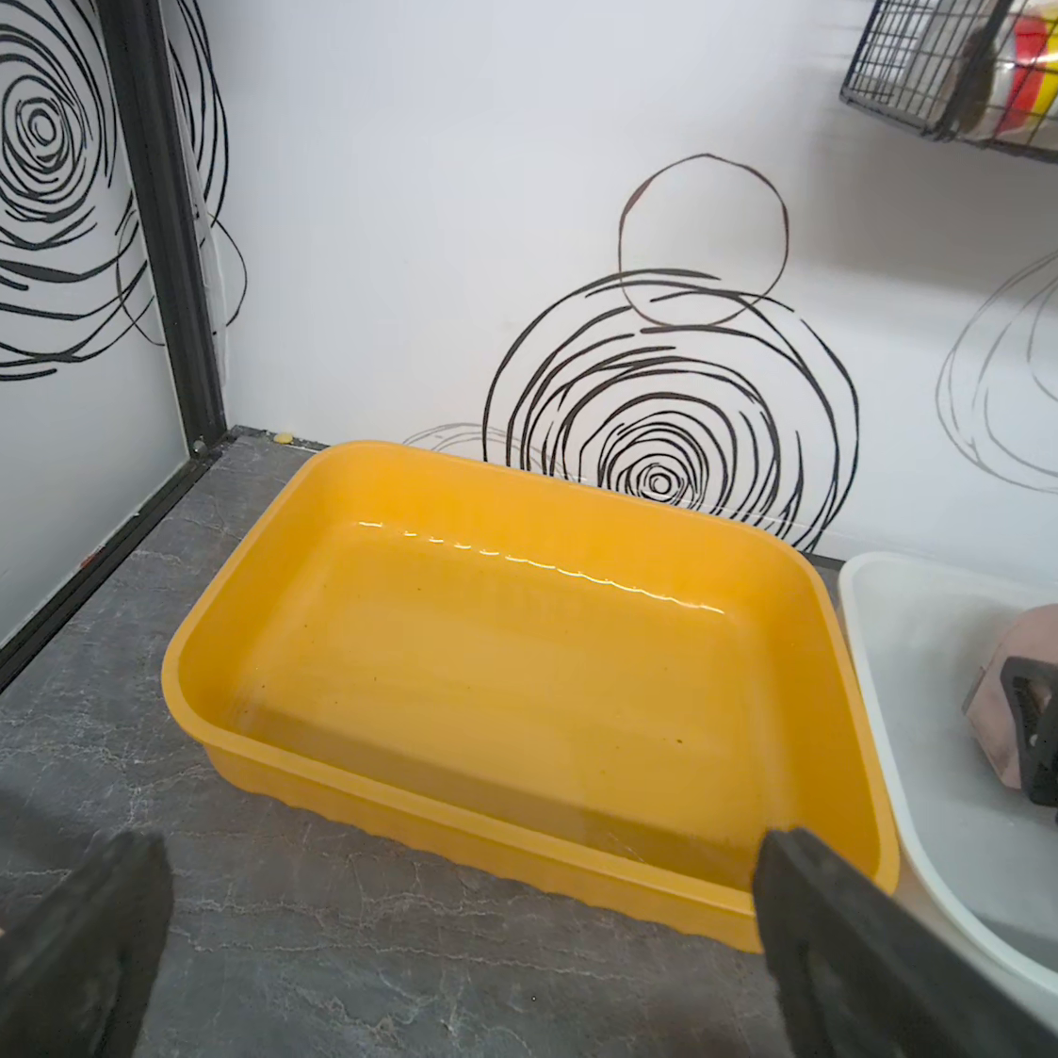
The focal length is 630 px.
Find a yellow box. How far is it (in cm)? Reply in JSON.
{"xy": [186, 670], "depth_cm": 31.7}
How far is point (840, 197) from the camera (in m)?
0.43
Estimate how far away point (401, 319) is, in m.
0.55
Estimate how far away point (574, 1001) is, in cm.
28.4
